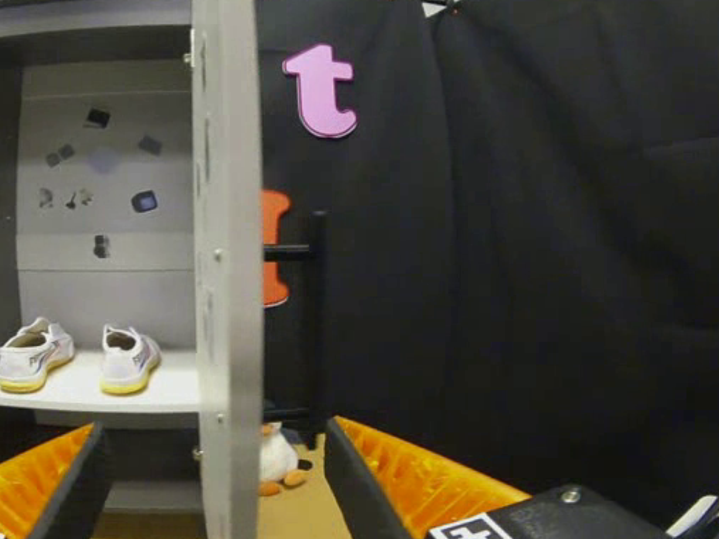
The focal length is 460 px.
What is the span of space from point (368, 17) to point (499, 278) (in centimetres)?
82.7

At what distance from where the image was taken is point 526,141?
98.4 centimetres

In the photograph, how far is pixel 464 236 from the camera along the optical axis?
3.825 ft

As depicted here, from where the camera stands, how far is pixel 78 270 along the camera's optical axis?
68.1 cm

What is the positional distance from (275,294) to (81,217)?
1.607ft

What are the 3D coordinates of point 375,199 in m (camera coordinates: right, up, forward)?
(0.042, 0.188, 1.100)

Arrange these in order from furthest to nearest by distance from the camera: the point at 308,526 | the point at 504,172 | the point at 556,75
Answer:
1. the point at 504,172
2. the point at 556,75
3. the point at 308,526

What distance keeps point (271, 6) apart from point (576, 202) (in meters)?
0.90

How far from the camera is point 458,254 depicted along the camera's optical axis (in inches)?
46.87

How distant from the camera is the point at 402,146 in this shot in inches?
43.60

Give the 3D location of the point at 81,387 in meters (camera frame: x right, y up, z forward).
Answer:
(-0.348, -0.189, 0.511)

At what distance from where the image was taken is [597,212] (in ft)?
2.82

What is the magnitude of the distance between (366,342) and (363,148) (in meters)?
0.53

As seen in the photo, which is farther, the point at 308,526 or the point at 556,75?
the point at 556,75

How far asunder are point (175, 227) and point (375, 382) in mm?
675

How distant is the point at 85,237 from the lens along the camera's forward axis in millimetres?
683

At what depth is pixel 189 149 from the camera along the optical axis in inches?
29.15

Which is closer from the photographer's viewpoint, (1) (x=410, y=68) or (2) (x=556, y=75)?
(2) (x=556, y=75)

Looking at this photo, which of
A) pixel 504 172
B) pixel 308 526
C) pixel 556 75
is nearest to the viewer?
pixel 308 526

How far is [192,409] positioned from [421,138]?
0.90 m

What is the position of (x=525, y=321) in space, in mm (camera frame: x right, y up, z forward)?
(391, -137, 1025)

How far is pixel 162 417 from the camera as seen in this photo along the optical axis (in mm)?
726

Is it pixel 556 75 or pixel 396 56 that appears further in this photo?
pixel 396 56
